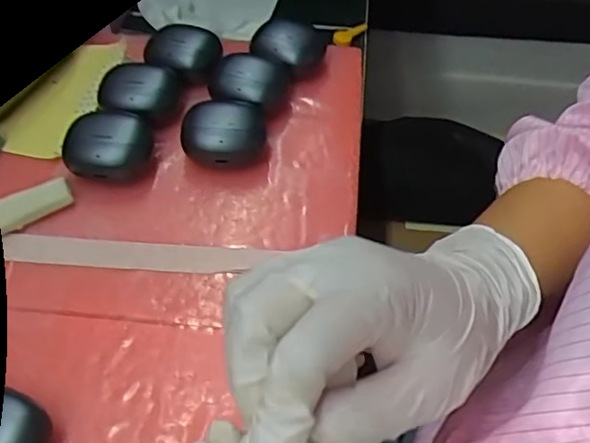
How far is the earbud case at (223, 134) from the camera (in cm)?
37.2
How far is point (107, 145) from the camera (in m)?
0.347
